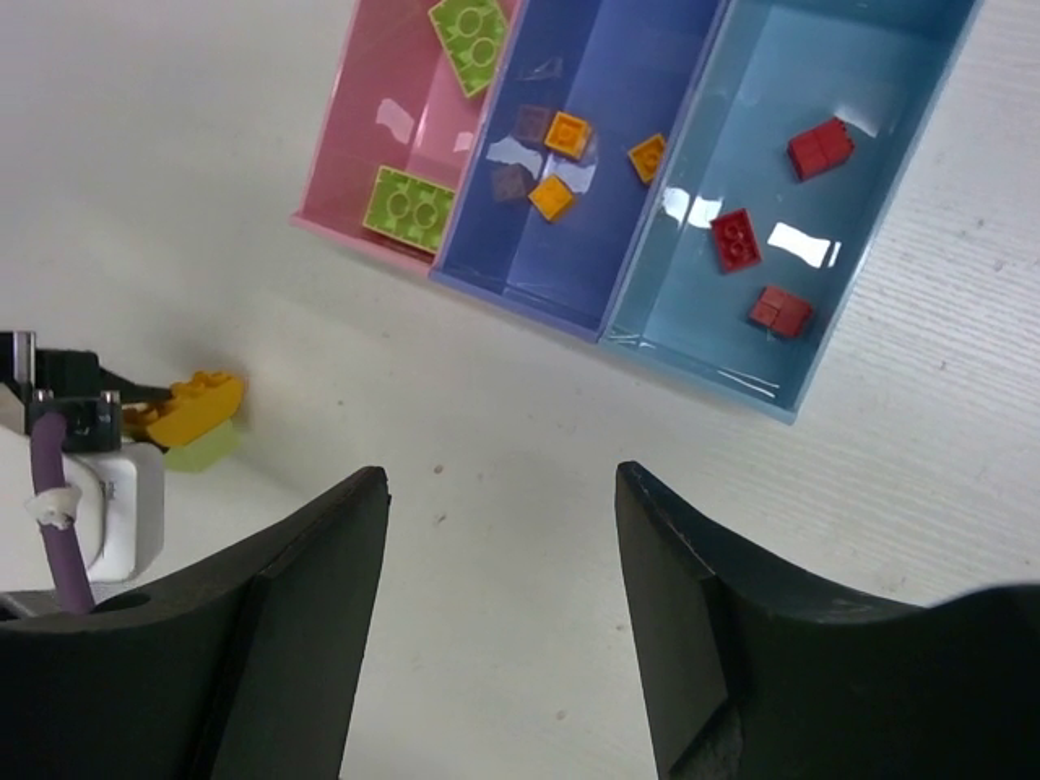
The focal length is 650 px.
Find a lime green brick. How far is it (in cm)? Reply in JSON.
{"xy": [410, 210], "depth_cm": 31.5}
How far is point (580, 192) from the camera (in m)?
0.307
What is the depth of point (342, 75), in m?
0.270
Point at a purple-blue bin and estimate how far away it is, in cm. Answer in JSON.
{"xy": [615, 64], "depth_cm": 29.7}
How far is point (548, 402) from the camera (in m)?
0.324
